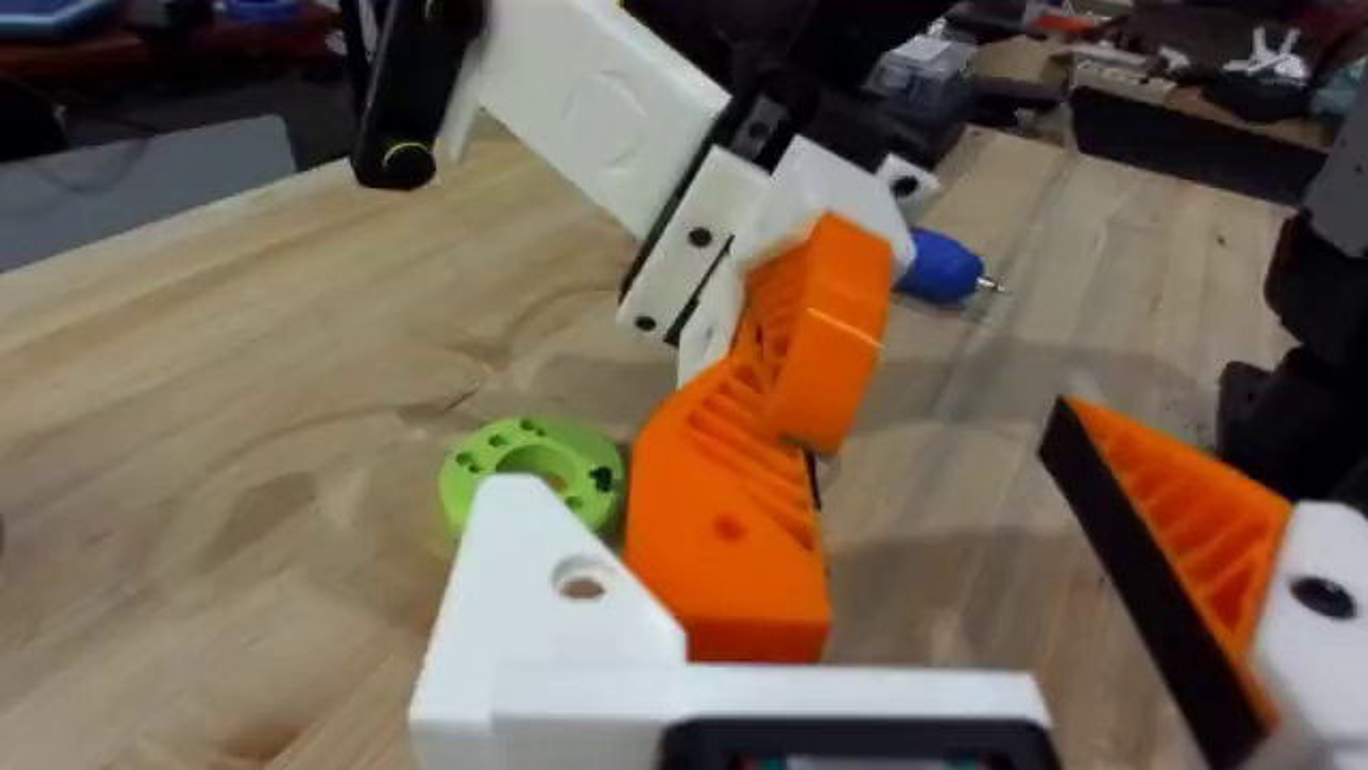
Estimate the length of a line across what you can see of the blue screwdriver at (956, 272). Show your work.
Physical size: about 4.3 cm
Edge pixels: (945, 305), (965, 247)
Size in pixels = sqrt((965 - 945)^2 + (305 - 247)^2) = 61 px
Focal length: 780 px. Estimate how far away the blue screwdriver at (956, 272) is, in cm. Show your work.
Depth = focal length * physical size / size in pixels = 780 * 4.3 / 61 = 55.0 cm
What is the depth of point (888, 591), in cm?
36.4
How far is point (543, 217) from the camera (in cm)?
63.5
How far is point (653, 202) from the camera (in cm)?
26.2
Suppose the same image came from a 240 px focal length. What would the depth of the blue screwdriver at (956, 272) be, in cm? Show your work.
Depth = focal length * physical size / size in pixels = 240 * 4.3 / 61 = 16.9 cm
